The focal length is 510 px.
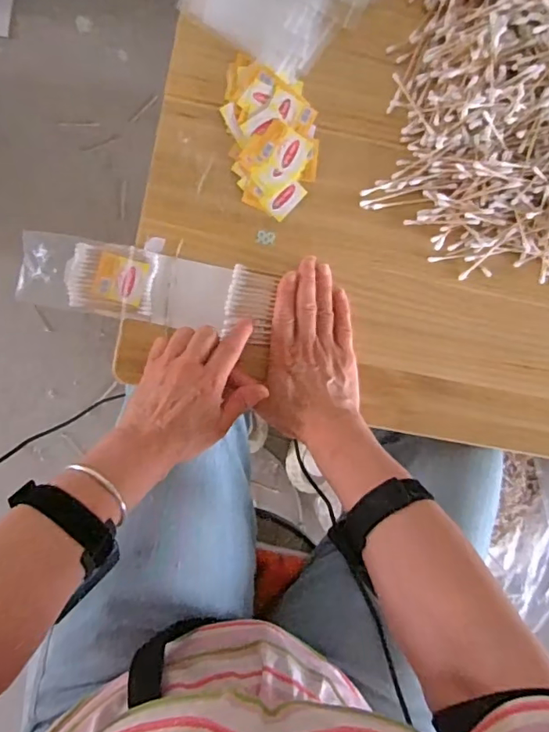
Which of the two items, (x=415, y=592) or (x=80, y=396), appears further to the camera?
(x=80, y=396)

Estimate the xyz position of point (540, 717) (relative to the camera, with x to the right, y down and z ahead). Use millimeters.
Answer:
(142, 188, 271)

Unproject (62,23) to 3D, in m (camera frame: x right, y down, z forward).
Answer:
(-0.471, -0.761, 1.126)

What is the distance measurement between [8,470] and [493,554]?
102.1 cm

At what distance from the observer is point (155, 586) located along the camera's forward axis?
0.450 meters

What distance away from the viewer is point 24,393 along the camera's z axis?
1.126 metres

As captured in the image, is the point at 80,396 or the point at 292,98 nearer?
the point at 292,98

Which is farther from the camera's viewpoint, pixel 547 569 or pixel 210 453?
pixel 547 569

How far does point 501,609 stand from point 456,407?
0.256m

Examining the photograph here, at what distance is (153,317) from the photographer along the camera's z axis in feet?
1.606

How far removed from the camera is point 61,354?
3.686 ft

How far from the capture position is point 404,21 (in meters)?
0.521

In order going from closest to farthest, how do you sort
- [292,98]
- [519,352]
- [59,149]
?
1. [292,98]
2. [519,352]
3. [59,149]

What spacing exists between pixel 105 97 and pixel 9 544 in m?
1.055

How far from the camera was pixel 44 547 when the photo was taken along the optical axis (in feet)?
1.101

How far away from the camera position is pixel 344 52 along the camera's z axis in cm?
52.0

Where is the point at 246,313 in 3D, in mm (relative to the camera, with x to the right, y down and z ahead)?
(-27, -51, 499)

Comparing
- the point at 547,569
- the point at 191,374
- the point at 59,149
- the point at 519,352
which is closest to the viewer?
the point at 191,374

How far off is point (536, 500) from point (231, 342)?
0.887 meters

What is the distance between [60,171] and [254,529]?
922 millimetres

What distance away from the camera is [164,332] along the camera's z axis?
19.24 inches

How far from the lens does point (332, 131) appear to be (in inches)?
20.17

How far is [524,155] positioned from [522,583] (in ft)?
2.752
